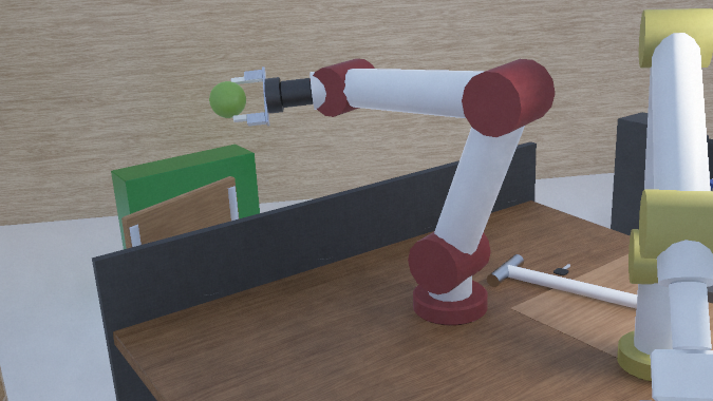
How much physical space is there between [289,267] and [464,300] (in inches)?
15.39

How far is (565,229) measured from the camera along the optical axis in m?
1.82

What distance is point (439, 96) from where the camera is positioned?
4.495ft

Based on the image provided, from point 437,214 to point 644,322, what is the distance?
672 millimetres

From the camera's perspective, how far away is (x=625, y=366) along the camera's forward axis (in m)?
1.26

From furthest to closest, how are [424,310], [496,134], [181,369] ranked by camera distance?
1. [424,310]
2. [181,369]
3. [496,134]

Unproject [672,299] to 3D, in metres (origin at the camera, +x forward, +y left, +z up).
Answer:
(0.941, -0.366, -0.115)

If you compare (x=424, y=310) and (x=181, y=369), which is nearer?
(x=181, y=369)

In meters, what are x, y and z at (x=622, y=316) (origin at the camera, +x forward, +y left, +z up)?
(1.439, -0.473, -0.206)

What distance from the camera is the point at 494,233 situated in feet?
5.97

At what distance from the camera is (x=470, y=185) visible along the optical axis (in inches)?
52.58

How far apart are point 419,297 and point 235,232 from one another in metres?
0.38

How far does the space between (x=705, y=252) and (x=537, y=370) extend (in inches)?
16.92

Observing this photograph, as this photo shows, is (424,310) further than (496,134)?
Yes

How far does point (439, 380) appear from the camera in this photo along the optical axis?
4.176 ft

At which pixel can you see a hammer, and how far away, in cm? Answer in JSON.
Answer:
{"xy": [558, 283], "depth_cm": 153.0}

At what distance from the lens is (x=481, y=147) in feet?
4.26

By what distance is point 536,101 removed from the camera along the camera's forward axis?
1247 mm
